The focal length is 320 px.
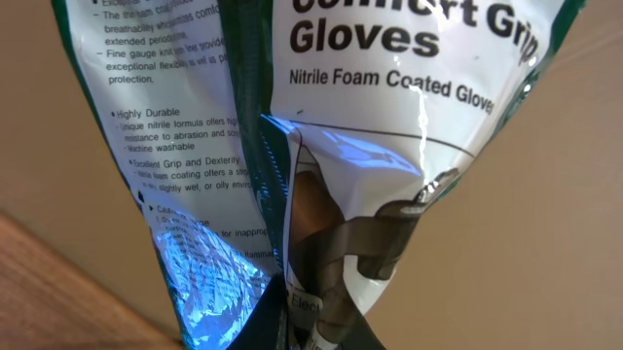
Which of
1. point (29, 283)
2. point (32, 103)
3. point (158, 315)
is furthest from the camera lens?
point (158, 315)

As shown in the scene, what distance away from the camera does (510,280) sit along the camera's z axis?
0.268 meters

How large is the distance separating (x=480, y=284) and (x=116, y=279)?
302mm

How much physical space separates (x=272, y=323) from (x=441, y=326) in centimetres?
27.7

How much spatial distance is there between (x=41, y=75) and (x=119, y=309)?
7.38 inches

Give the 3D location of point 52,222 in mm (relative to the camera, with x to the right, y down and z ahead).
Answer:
(-182, 34, 221)

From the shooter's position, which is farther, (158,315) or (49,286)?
(158,315)

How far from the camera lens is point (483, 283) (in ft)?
0.879

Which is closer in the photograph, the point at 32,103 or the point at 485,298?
the point at 32,103

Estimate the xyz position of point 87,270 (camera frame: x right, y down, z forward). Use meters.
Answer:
(-0.174, 0.076, 0.246)

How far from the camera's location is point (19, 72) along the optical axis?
17.4cm

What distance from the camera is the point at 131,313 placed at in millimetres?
267

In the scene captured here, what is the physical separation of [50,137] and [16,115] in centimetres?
2.0

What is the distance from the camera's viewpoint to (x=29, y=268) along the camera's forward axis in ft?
0.711

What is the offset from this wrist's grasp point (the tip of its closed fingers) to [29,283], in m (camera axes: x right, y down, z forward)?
(-0.190, 0.040, 0.118)

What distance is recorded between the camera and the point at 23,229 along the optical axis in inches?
8.82

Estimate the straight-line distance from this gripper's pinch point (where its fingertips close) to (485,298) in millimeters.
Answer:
249

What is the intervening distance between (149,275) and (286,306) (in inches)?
8.55

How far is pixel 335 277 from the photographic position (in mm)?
62

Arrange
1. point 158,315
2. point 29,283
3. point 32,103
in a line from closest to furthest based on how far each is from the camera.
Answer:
point 32,103, point 29,283, point 158,315

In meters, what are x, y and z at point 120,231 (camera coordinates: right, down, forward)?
(-0.136, 0.042, 0.226)

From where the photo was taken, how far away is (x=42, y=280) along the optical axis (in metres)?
0.220

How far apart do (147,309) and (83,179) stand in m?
0.130

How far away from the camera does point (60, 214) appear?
0.715 feet

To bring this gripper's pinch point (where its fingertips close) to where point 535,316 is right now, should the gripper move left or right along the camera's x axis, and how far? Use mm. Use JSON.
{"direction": "right", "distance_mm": 206}

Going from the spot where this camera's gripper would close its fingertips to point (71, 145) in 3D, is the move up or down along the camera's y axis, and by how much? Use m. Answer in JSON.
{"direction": "up", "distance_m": 0.053}
